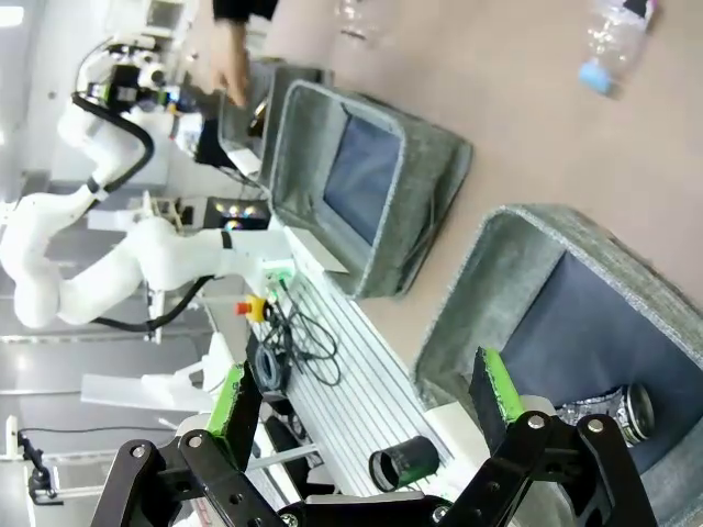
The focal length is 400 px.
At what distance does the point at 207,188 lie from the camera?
3900 mm

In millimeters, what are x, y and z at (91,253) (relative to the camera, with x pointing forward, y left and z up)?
(4230, 3201, 223)

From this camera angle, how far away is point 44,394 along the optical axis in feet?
10.40

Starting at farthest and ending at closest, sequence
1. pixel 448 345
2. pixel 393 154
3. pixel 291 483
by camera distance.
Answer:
pixel 291 483 > pixel 393 154 > pixel 448 345

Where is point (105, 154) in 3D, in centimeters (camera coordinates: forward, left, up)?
(66.2, 48.1, 22.9)

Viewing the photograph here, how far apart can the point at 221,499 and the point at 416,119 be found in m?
0.51

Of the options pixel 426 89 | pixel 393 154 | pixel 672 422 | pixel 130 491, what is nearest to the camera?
pixel 130 491

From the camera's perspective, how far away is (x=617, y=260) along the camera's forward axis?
0.834 ft

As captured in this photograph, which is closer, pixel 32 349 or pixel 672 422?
pixel 672 422

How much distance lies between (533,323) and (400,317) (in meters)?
0.21

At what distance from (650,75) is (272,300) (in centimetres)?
99.6

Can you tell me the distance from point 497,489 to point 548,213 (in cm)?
26.9

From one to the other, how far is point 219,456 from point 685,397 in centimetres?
35.2

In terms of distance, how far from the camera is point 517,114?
0.38 metres

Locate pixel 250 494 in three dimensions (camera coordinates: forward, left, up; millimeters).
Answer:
(78, 22, -50)

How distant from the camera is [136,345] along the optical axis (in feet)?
13.41

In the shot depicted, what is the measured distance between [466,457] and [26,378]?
4.62m

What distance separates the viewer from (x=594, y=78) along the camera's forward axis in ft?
0.91

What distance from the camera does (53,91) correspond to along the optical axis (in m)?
3.74

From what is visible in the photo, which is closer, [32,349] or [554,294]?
[554,294]

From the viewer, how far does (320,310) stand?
0.95 meters

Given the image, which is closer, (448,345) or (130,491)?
(130,491)

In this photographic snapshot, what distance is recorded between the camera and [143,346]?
4.12 metres
